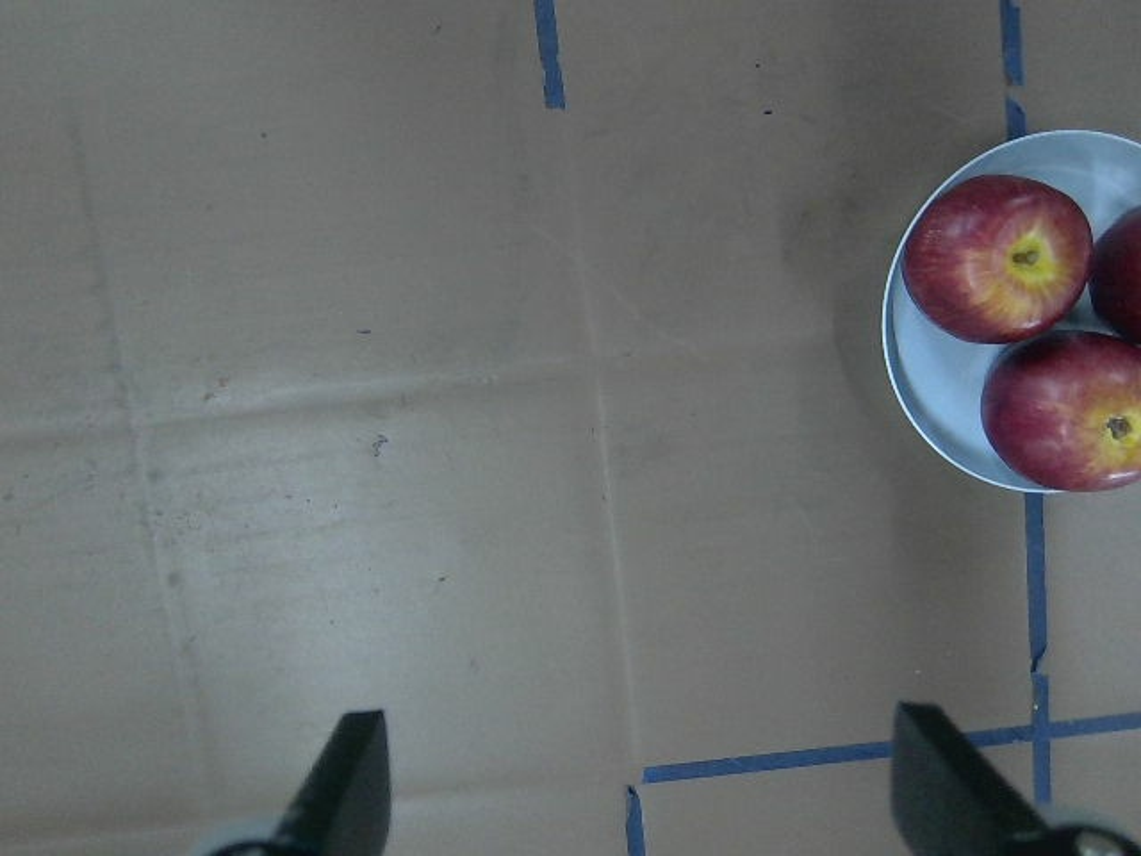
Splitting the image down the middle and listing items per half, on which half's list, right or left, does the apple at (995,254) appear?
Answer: right
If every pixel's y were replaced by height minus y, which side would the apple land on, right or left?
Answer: right
